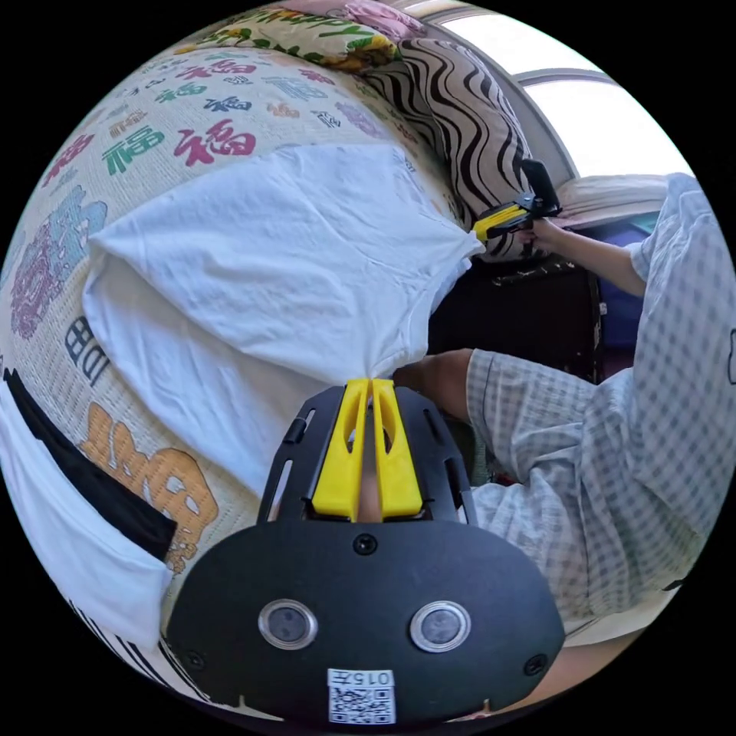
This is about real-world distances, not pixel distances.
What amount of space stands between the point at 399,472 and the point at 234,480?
0.187 metres

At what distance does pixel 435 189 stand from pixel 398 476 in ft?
2.187

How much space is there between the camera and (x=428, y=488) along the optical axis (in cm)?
6.5

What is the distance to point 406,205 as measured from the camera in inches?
12.78

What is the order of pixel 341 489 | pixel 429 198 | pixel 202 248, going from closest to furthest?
pixel 341 489 < pixel 202 248 < pixel 429 198

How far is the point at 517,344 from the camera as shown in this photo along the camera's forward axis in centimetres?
62.7

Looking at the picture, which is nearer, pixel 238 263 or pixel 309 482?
pixel 309 482

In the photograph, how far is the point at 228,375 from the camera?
0.566ft

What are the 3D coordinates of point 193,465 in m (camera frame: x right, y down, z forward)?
(-0.165, 0.082, 0.149)

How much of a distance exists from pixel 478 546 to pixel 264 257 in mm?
257

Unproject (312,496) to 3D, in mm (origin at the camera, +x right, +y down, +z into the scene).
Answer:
(-19, 39, 63)

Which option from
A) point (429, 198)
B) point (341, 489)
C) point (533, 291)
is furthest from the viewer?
point (533, 291)

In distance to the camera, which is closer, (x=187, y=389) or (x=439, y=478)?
(x=439, y=478)

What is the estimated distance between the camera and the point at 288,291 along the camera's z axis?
0.200m

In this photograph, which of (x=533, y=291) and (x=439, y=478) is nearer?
(x=439, y=478)

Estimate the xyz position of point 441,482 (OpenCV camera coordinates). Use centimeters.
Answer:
(2.4, 3.6, 6.6)

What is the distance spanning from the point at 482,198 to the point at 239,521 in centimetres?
82.8

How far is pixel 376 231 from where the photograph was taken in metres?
0.274

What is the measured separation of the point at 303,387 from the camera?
21.5cm

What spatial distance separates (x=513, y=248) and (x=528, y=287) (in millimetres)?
128

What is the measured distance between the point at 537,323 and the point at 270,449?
2.603ft

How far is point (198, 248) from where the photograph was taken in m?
0.140

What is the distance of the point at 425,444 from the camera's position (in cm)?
8.1
